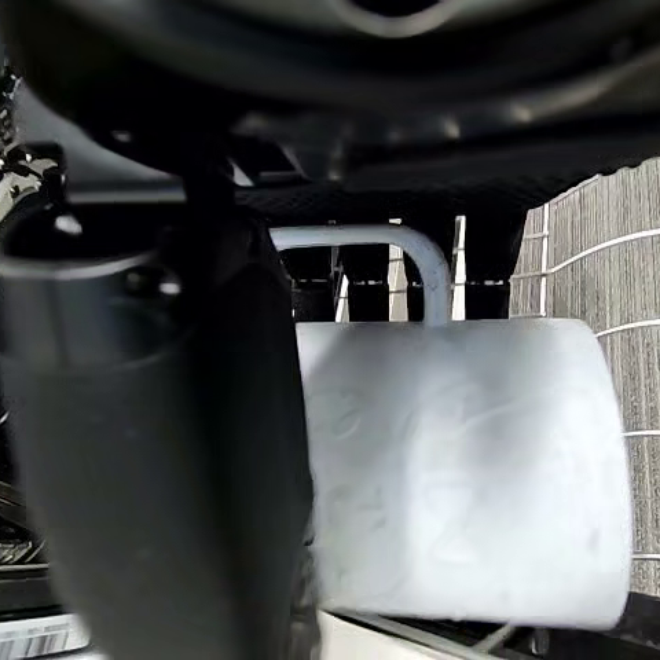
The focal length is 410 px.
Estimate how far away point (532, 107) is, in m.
0.04
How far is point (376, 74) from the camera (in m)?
0.04
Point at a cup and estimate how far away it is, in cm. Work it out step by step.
Position in the image: (468, 461)
Edges: (437, 246), (486, 620)
Apparent size = √((486 − 437)² + (620 − 246)²) = 377 px
True size ≈ 7.7 cm
Depth = focal length × true size ÷ apparent size = 410 × 7.7 ÷ 377 = 8.4 cm
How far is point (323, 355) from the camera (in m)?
0.09
